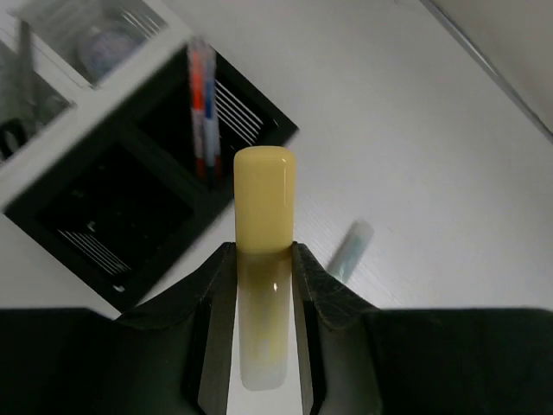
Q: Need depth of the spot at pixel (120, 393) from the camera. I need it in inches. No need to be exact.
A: about 2 in
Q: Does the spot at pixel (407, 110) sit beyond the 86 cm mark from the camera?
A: nope
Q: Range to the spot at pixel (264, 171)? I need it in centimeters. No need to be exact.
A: about 12 cm
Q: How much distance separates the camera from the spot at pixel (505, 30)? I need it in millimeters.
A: about 447 mm
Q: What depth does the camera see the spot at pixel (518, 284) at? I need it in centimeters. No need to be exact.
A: about 45 cm
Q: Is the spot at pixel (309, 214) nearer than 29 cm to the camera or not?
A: nope
